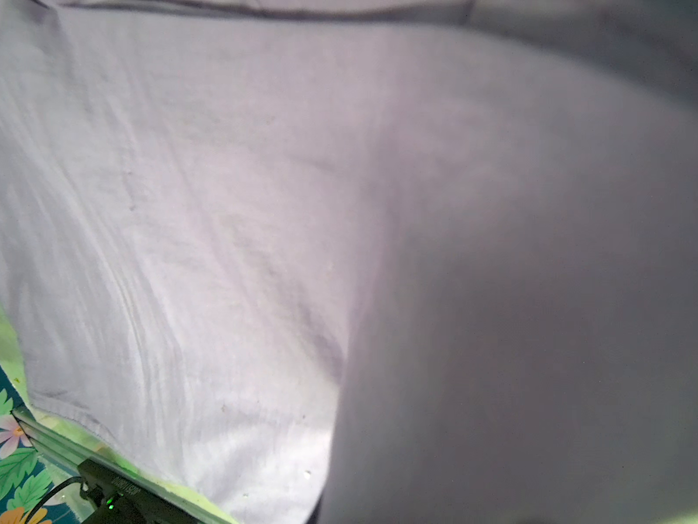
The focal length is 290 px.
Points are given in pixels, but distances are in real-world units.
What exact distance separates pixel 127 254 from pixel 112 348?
7.7 cm

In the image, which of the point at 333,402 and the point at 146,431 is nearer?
the point at 333,402

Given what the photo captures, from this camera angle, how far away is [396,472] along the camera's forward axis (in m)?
0.10

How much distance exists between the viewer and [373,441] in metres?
0.08

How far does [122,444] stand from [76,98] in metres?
0.24

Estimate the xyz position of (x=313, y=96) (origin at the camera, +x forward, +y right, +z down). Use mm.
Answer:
(81, -9, -42)

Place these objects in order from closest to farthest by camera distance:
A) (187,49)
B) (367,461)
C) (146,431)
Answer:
(367,461) → (187,49) → (146,431)

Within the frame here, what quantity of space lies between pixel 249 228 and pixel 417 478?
86 mm

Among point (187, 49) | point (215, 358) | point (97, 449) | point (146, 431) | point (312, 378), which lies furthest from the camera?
point (97, 449)

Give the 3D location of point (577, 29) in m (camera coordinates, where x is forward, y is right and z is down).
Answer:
(0.051, 0.044, -0.041)

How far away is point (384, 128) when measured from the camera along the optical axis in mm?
74

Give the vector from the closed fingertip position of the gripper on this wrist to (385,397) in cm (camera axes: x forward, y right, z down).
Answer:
(0.3, 0.3, -0.7)

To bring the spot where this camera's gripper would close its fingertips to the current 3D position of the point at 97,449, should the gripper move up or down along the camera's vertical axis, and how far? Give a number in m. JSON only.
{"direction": "down", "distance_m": 0.135}

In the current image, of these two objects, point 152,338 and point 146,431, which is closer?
point 152,338

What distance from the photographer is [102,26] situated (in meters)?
0.11

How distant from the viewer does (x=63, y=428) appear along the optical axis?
376mm

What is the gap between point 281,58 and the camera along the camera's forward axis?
3.20 inches

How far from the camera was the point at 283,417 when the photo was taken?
13.8 cm

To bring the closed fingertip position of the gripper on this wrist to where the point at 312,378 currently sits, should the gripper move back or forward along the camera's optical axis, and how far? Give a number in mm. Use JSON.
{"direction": "forward", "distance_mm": 25}

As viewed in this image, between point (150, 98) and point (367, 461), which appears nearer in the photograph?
point (367, 461)

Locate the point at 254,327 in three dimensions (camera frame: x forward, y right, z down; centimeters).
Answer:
(12.4, -3.7, 2.5)

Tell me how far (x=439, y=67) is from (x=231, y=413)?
0.17m

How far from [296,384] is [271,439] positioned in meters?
0.04

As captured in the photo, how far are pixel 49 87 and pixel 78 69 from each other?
23 millimetres

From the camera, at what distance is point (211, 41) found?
0.09 m

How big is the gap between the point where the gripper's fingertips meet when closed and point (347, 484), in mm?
42

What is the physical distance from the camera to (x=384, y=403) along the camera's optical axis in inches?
3.91
